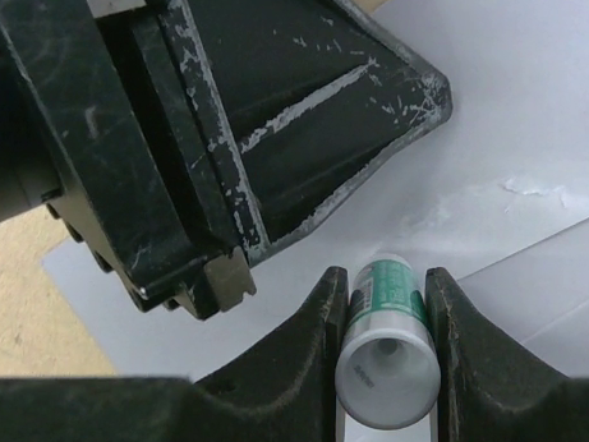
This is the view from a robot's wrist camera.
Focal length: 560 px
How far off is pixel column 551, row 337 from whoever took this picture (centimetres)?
16.2
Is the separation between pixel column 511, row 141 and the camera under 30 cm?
Yep
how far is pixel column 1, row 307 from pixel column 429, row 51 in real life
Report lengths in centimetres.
17.2
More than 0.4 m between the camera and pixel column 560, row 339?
Nope
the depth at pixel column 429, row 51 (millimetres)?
163
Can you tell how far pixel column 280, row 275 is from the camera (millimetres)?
184
